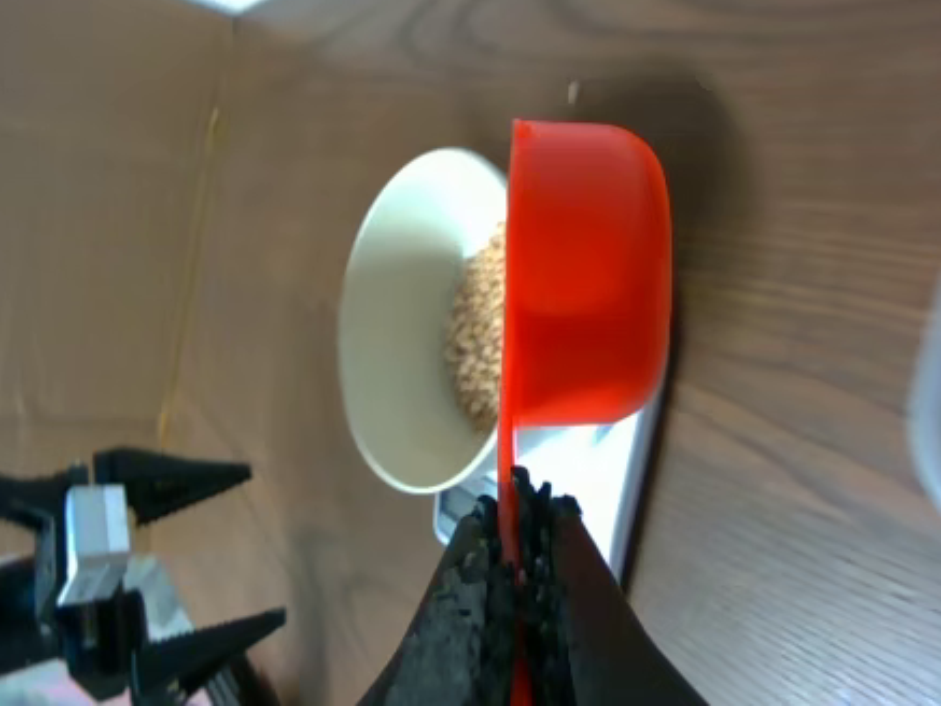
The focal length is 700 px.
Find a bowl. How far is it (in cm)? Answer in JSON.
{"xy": [436, 212], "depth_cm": 39.1}
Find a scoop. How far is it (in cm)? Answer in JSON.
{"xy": [588, 239], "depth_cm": 10.2}
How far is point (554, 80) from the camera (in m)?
0.438
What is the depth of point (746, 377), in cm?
31.7
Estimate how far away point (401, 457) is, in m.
0.370
